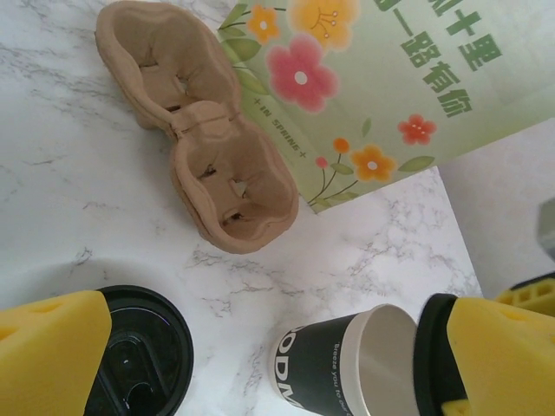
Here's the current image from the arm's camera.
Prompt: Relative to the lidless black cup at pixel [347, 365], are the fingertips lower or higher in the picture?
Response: higher

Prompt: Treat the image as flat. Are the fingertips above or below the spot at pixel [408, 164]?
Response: below

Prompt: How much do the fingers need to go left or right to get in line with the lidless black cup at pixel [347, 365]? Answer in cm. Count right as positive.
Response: +4.4

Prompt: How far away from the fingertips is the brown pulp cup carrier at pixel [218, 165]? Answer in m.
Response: 0.229

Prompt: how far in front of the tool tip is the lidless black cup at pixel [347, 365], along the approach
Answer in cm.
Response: 7.2

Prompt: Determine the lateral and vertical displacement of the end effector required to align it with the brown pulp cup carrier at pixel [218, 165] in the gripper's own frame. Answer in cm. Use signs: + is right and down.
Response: [-5.8, +4.7]

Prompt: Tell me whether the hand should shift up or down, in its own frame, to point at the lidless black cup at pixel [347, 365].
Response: down

